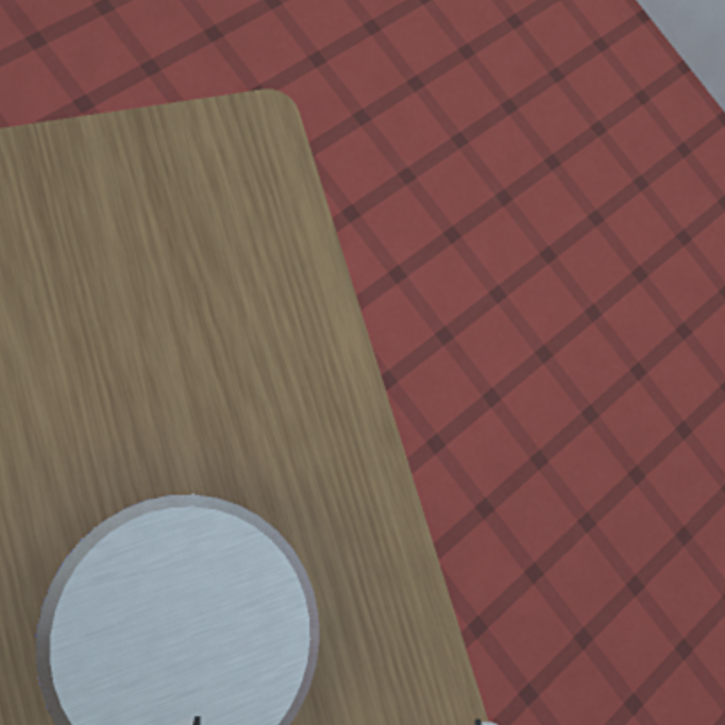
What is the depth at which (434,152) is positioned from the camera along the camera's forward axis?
373 mm

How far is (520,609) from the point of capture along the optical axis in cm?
34.1

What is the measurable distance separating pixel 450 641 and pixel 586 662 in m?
0.055

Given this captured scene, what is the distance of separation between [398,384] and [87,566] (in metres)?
0.134

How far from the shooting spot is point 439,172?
14.65 inches

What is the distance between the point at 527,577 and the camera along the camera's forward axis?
1.131ft

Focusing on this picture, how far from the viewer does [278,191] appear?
0.350 meters

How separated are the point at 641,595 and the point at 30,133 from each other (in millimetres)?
290

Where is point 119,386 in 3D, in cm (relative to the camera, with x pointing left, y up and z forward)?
(8.6, -0.8, 31.6)

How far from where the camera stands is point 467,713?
0.327 metres

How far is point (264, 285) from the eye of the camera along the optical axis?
0.340 metres

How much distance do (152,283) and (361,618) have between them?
0.142m

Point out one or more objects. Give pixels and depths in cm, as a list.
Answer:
- can (177, 637): 27.1 cm

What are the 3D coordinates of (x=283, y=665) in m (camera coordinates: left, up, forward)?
(0.024, -0.092, 0.278)

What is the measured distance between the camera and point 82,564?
268mm
